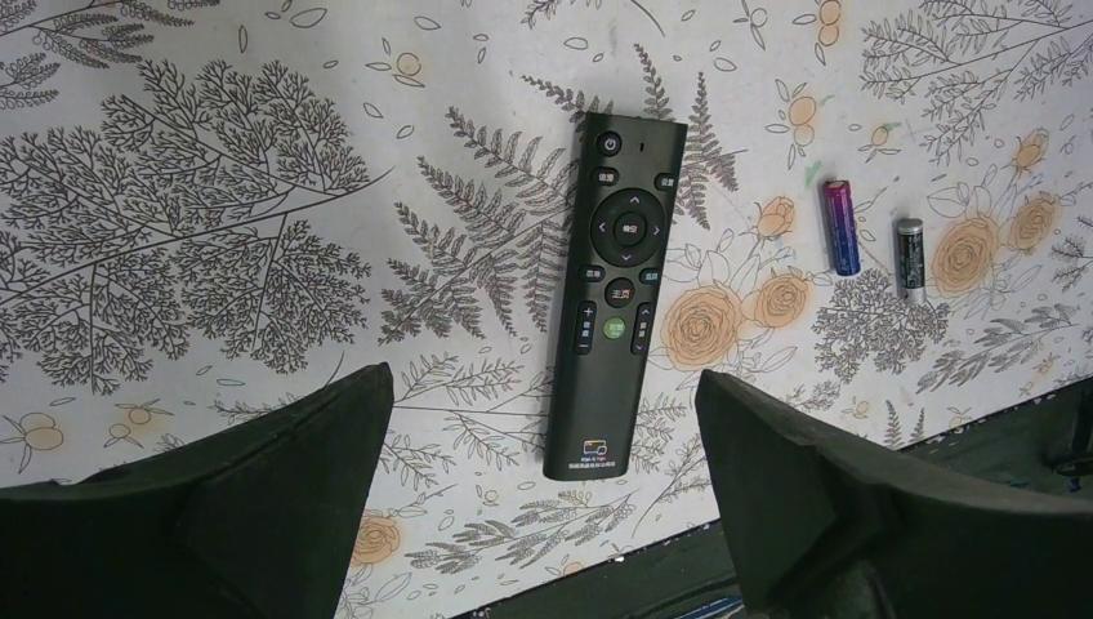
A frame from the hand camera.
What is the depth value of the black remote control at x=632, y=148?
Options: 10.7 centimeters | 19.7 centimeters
19.7 centimeters
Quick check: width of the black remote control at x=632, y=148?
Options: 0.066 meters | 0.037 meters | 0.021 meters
0.037 meters
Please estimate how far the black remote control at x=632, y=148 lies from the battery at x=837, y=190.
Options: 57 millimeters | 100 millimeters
100 millimeters
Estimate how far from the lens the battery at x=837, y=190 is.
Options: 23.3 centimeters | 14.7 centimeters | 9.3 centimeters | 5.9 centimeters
23.3 centimeters
